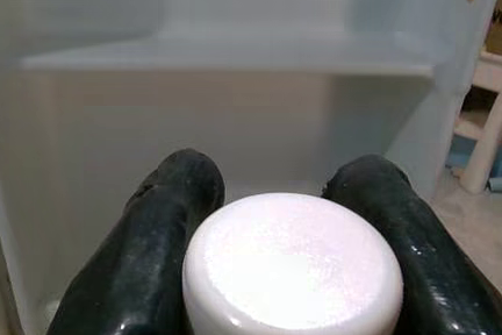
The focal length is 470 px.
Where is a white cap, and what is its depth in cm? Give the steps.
Location: (293, 283)
Edges: (187, 314), (397, 314)
Size in the image = 397 - 187 = 210 px
Actual size ≈ 2.6 cm
Distance from the camera = focal length × actual size / size in the image = 470 × 2.6 / 210 = 5.8 cm
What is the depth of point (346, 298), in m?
0.057
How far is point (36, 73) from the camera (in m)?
0.347
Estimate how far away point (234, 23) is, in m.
0.377
